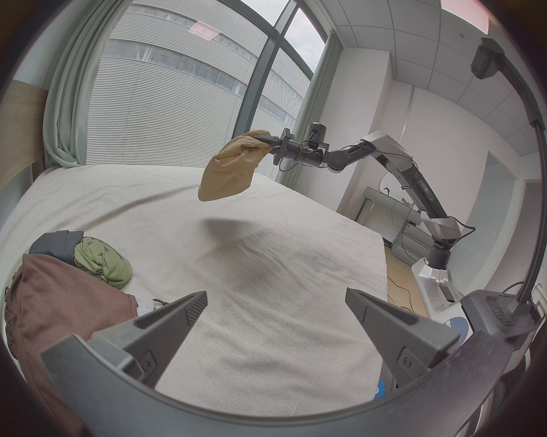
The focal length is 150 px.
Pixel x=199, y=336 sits 171 millimetres from the camera.
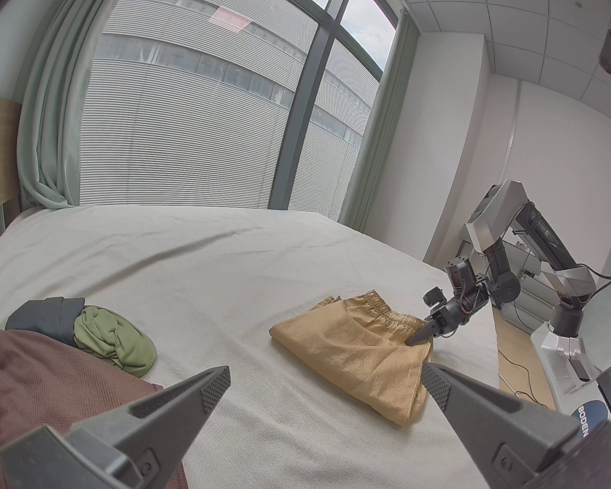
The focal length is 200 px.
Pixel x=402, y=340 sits 335 millimetres from the camera.
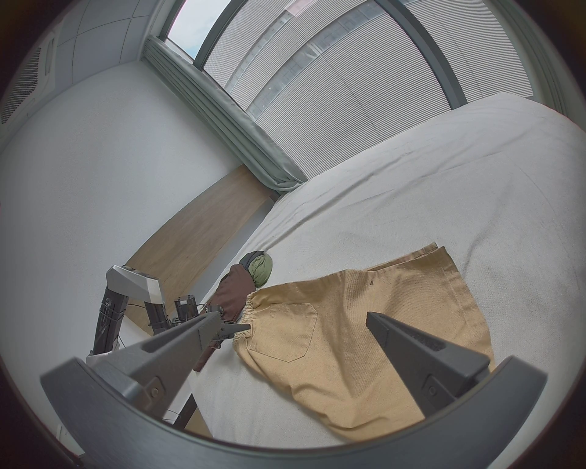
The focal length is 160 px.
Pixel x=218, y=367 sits 342 millimetres from the camera.
